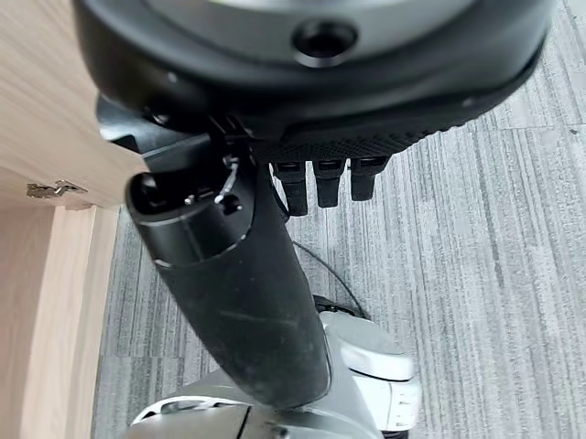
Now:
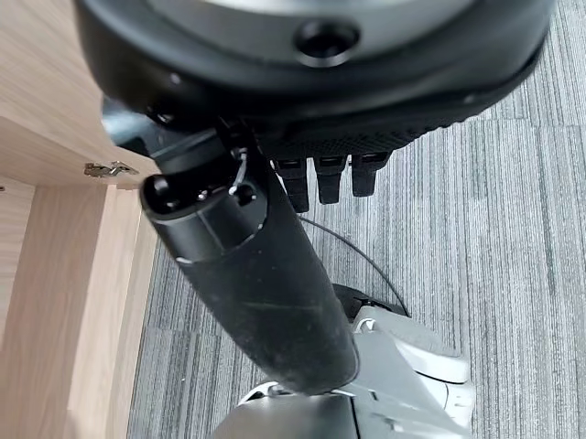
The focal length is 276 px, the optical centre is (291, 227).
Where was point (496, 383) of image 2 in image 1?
[459, 377]
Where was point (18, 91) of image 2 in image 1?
out of view
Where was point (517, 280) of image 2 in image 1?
[468, 275]
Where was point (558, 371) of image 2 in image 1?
[514, 360]
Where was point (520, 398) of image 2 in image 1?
[483, 389]
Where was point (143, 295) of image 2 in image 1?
[98, 322]
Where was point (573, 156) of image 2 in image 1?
[508, 157]
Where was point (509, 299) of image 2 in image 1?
[462, 294]
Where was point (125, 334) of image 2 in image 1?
[78, 365]
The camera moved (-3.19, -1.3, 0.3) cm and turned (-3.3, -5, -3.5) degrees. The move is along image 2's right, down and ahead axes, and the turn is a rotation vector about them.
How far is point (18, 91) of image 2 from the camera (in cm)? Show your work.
Match in image 1: out of view, so can't triangulate
Depth ≈ 33.0 cm
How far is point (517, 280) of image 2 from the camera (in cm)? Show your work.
Match in image 1: (468, 275)
Lens distortion: small
Corrected for the turn = (468, 275) rotated by (3.3, 5, 3.5) degrees = (499, 273)
Shift in x = 499 − 517 = -18 px
Pixels from centre = 499 − 291 = 208 px
Depth = (focal length × move right − pixels from centre × move ahead) ÷ shift = (276 × (-3.19) − 208 × 0.3) ÷ (-18) = (-880.44 − 62.4) ÷ (-18) = -942.84 ÷ (-18) = 52.4 cm
